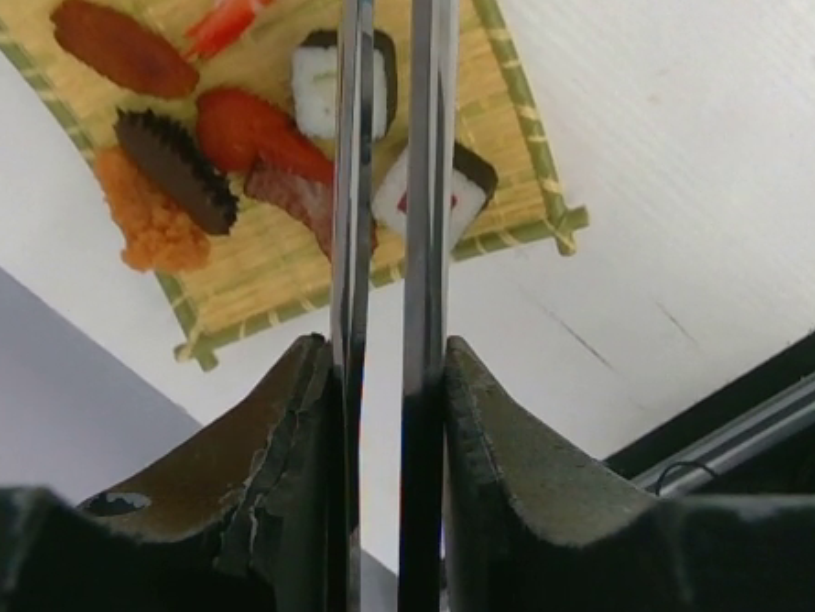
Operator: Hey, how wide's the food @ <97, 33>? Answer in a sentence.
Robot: My estimate is 2.9 centimetres.
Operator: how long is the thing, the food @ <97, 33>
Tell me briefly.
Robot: Somewhere around 6.5 centimetres.
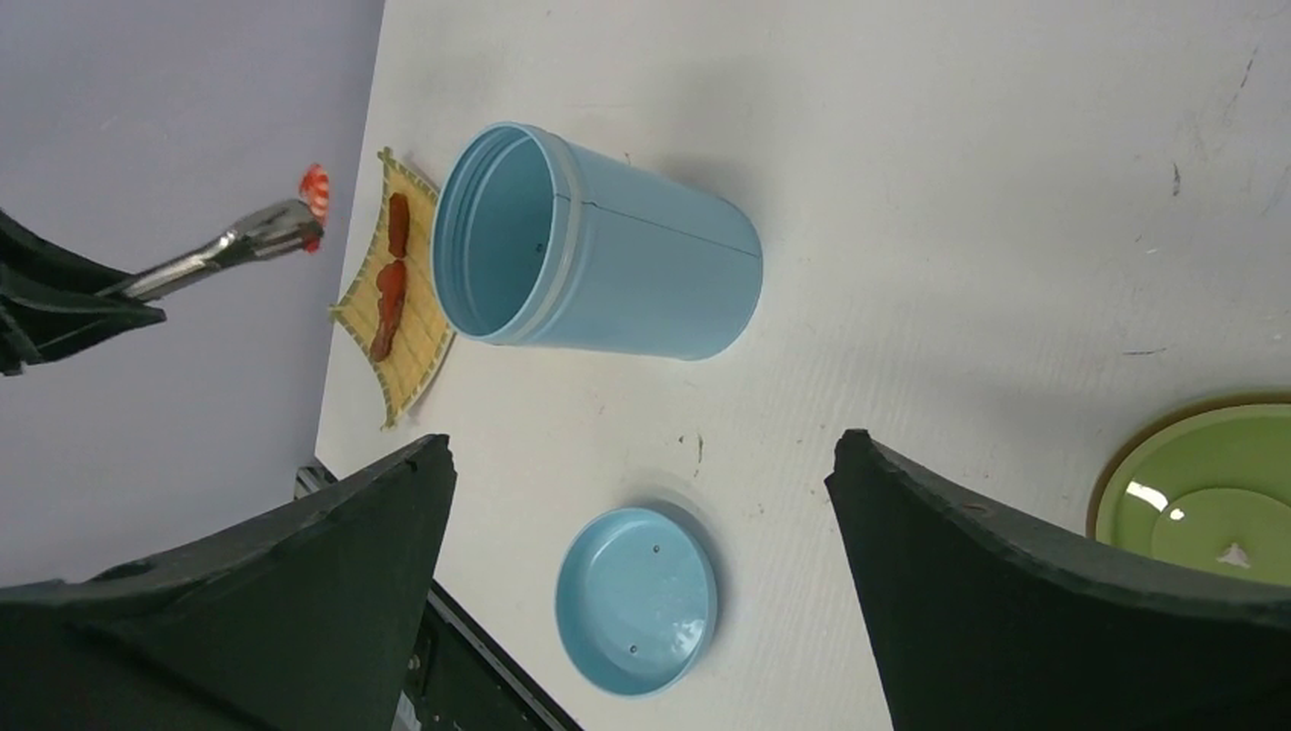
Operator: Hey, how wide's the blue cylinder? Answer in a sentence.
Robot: My estimate is 9.2 centimetres.
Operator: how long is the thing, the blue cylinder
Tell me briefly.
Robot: Somewhere around 18.2 centimetres.
